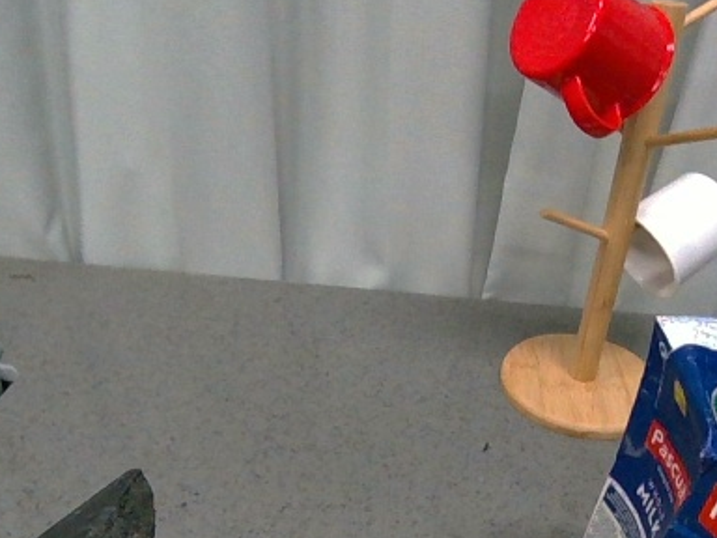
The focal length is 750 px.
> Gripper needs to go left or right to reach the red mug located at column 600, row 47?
Right.
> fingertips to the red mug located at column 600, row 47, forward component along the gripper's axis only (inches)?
Roughly 14.2 inches.
